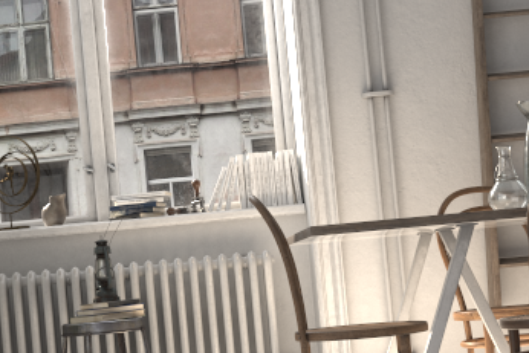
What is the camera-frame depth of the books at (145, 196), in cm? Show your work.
Edges: (110, 197), (171, 198)
Physical size across the view ≈ 27.2 cm
Size in the image = √((171 - 110)² + (198 - 197)²) = 61 px
Focal length ≈ 1360 px
Depth = focal length × physical size / size in the image = 1360 × 27.2 / 61 = 606.4 cm
